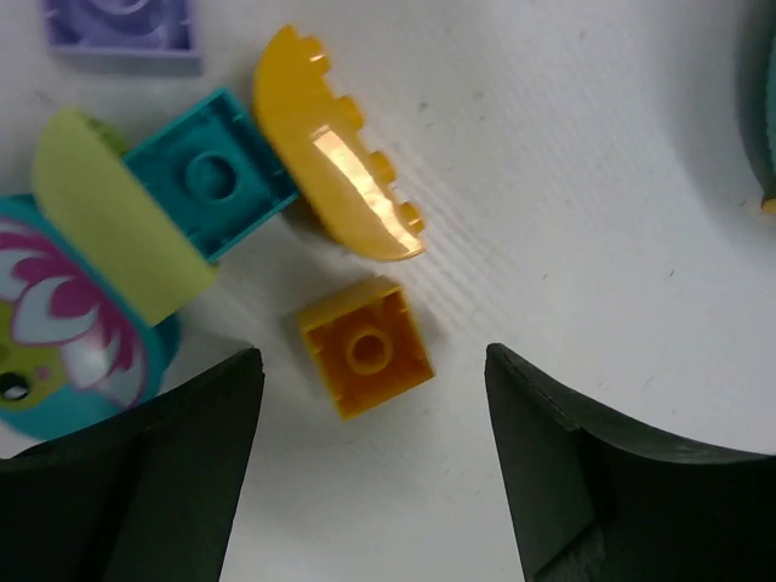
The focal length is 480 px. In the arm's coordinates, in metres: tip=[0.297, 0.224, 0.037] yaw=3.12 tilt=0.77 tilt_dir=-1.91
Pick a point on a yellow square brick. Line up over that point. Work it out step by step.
Yellow square brick: at (366, 344)
Going straight down, the gripper lands at: (373, 356)
Error right in the picture ≈ -0.003 m
Error up in the picture ≈ 0.005 m
Picture right, in the arm's axes = (cos(yaw), sin(yaw)) = (cos(3.12), sin(3.12)) = (-1.000, 0.022)
Picture up, in the arm's axes = (-sin(yaw), cos(yaw)) = (-0.022, -1.000)
Move = error right * picture right + error up * picture up = -0.003 * (-1.000, 0.022) + 0.005 * (-0.022, -1.000) = (0.003, -0.005) m
Target = tip + move = (0.297, 0.224) + (0.003, -0.005) = (0.300, 0.219) m
Distance to move = sqrt(0.003^2 + (-0.005)^2) = 0.006 m
Already lined up (within 0.02 m)? 0.006 < 0.02, so yes
